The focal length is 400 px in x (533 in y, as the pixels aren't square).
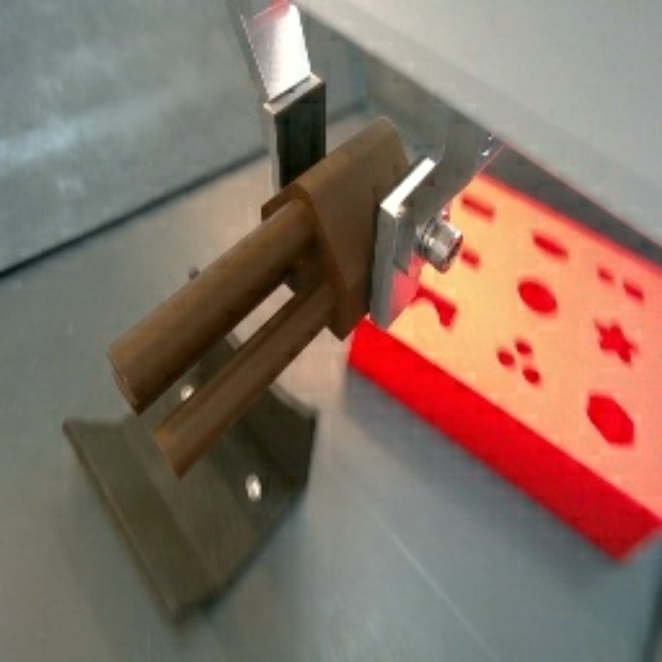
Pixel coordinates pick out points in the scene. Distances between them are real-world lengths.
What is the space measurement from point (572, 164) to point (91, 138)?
1.437 feet

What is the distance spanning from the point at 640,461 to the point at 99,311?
42.1 cm

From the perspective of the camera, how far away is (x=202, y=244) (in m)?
0.406

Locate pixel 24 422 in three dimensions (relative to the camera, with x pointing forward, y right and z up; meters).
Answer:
(0.284, -0.213, -0.049)

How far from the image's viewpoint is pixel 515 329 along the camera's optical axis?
32.3 centimetres

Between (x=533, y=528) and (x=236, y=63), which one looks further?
(x=236, y=63)

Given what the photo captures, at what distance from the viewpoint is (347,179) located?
12.2 centimetres

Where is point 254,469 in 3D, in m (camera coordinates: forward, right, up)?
(0.280, -0.048, -0.072)

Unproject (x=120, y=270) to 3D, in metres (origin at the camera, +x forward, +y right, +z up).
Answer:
(0.373, -0.189, 0.042)

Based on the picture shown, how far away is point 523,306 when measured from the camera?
1.117ft

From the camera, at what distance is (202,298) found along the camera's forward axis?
0.347ft

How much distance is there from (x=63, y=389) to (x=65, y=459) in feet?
0.154

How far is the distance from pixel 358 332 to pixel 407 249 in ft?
0.678

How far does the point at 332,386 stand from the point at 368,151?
222 millimetres

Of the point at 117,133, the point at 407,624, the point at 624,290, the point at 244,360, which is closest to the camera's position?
the point at 244,360

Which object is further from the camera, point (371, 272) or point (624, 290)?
point (624, 290)

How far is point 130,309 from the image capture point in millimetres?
350

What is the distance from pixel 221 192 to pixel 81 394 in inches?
8.91

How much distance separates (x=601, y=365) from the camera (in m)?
0.315

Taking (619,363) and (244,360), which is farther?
(619,363)

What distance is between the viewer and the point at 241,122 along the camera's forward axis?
19.22 inches

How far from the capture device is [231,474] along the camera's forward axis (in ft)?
0.908

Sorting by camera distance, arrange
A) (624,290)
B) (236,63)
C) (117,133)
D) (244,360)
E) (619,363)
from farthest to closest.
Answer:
(236,63) → (117,133) → (624,290) → (619,363) → (244,360)
